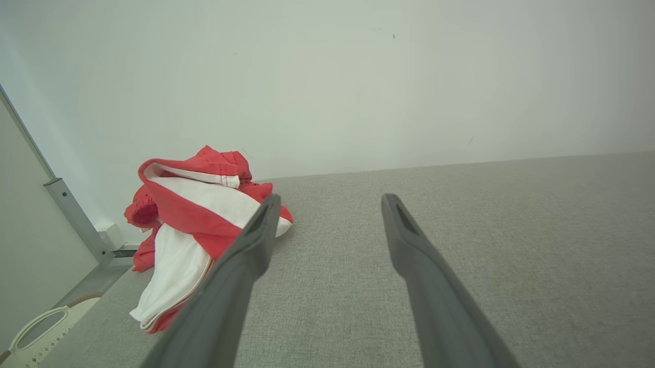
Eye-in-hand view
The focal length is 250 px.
- Distance from camera: which is greater, the surface at (601, 307) or the metal frame post at (71, 215)?
= metal frame post at (71, 215)
- As seen in the photo, which lies farther from the camera: the surface at (323, 180) or the garment at (189, 230)?
= surface at (323, 180)
- Now determine: the surface at (425, 219) or the surface at (558, 28), which is farther from the camera?
= surface at (558, 28)
- For this image, determine the depth of the surface at (220, 337). Use centimeters.
= 6.0
- Please tell me the depth of the surface at (325, 60) as seen from the camera. Use centimeters.
= 57.2
